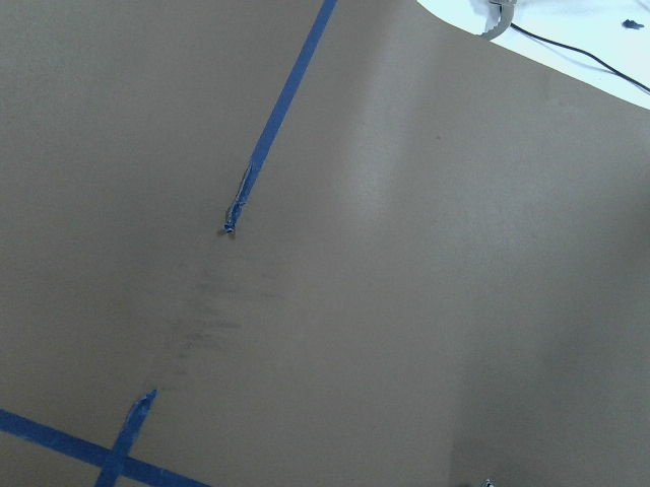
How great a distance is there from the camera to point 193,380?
0.925ft

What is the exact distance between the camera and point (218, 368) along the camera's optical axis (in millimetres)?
287

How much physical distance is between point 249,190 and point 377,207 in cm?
9.2

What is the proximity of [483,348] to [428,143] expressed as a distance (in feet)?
0.520

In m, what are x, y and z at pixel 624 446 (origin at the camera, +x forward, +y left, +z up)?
(0.317, -0.202, -0.136)

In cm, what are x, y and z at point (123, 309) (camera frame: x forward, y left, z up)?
(28.8, 12.3, -3.9)

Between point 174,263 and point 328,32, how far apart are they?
224 millimetres

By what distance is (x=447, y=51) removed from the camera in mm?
399

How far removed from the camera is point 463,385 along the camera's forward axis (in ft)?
1.017

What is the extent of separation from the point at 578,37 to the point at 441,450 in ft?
1.781

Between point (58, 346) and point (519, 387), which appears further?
point (519, 387)

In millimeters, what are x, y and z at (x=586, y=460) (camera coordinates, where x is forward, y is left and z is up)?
(310, -172, -141)

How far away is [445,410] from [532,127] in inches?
9.48

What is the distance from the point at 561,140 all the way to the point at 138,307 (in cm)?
34.9

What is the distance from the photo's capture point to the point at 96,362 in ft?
0.905

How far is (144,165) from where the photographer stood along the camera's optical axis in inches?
12.57

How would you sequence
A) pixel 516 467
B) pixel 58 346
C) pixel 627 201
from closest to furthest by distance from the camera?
pixel 58 346, pixel 516 467, pixel 627 201

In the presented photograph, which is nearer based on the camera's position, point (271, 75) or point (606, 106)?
point (271, 75)

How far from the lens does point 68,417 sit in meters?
0.264

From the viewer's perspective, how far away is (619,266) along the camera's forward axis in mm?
362

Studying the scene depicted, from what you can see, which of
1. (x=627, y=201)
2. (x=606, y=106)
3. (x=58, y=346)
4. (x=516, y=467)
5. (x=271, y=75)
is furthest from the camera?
(x=606, y=106)

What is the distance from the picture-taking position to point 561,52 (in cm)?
57.2
